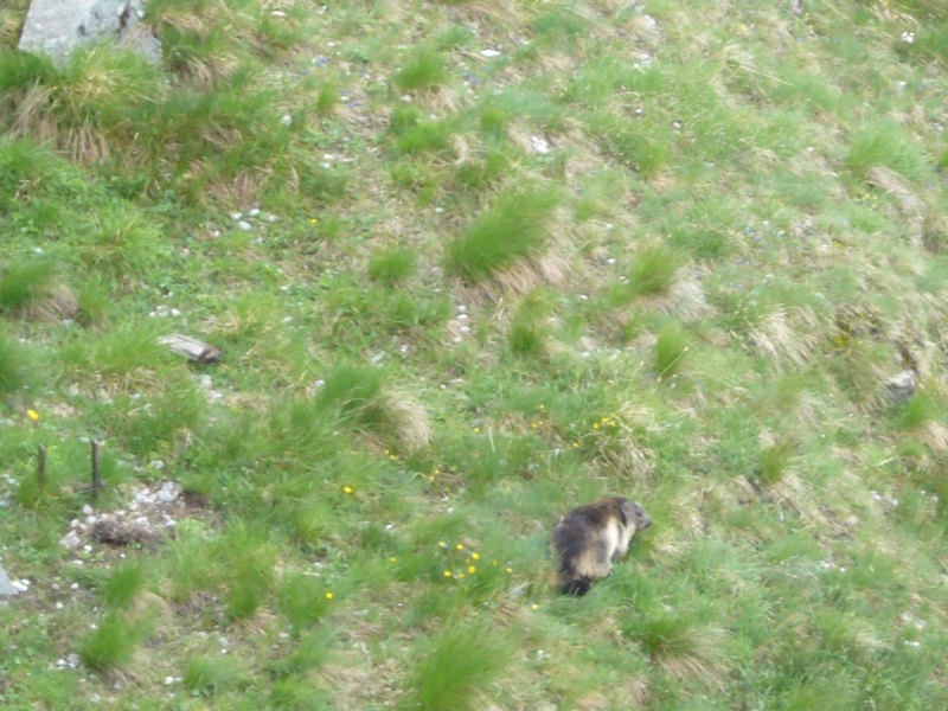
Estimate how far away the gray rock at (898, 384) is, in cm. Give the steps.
Endpoints: (901, 371), (901, 403)
Actual size: about 10.9 cm
Apparent size = 403 - 371 = 32 px
Focal length: about 2790 px
Depth = focal length * actual size / apparent size = 2790 * 10.9 / 32 = 950.3 cm
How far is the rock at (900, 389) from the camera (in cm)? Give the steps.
Endpoints: (901, 371), (901, 404)
Actual size: about 11.1 cm
Apparent size = 404 - 371 = 33 px
Depth = focal length * actual size / apparent size = 2790 * 11.1 / 33 = 938.5 cm
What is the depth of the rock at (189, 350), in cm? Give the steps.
Endpoints: (159, 337), (217, 360)
Actual size: about 21.4 cm
Apparent size = sqrt((217 - 159)^2 + (360 - 337)^2) = 62 px
Depth = focal length * actual size / apparent size = 2790 * 21.4 / 62 = 963.0 cm
